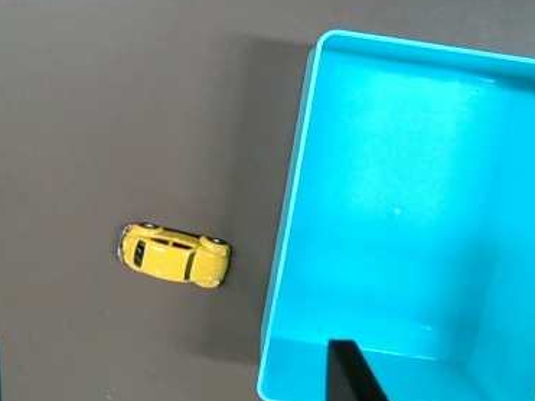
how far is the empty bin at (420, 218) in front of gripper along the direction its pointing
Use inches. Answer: The empty bin at (420, 218) is 15.1 inches ahead.
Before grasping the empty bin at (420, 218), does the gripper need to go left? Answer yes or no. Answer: no
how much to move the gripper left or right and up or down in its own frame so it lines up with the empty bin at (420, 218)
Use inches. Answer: Go 9.0 inches to the right and 2.2 inches down.
